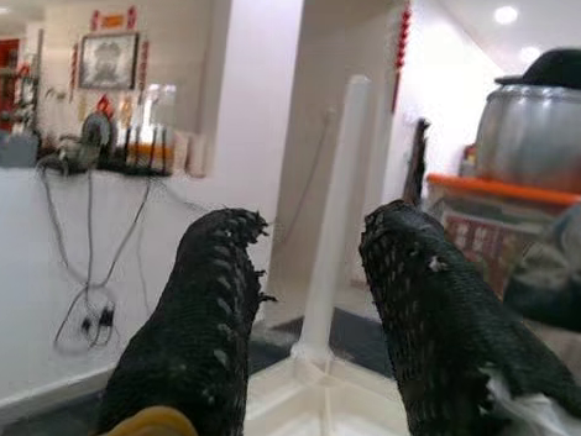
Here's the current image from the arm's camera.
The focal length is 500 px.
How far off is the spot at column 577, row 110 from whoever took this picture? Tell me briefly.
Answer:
Roughly 985mm.
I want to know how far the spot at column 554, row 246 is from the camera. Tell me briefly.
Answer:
975mm, roughly.
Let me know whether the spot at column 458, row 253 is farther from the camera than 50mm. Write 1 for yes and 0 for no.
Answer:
1
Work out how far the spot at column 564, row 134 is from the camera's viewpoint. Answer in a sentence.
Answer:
The depth is 991mm.
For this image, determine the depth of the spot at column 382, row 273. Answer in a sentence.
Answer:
It's roughly 88mm from the lens.
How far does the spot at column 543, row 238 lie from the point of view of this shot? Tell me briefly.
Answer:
Depth: 986mm.
